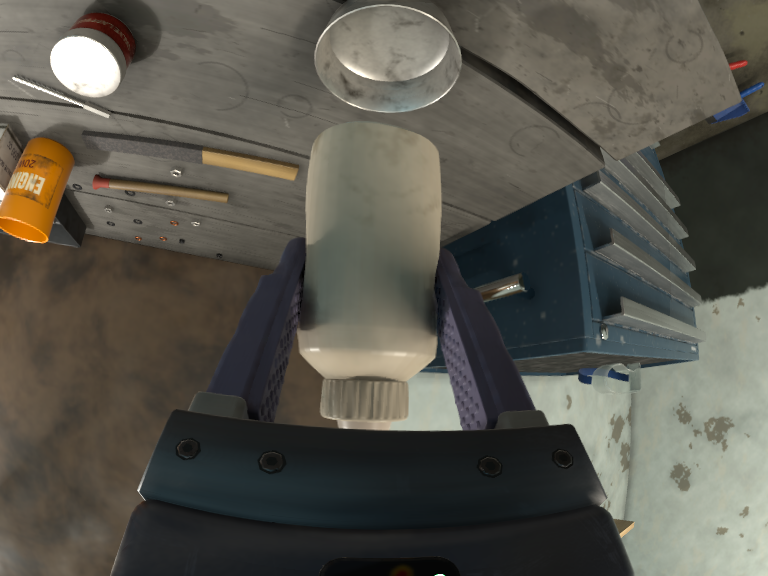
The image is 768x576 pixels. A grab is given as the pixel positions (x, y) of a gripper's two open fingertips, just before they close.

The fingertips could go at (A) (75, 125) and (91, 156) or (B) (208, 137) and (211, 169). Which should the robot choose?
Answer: B

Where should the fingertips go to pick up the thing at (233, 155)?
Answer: [[186, 134], [186, 164]]

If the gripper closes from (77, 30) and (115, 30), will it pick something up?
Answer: No

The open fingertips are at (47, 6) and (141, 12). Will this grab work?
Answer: No

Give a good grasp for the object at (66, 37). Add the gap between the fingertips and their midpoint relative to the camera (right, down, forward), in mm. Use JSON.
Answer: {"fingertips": [[58, 20], [139, 74]], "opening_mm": 85, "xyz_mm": [-206, -174, 165]}

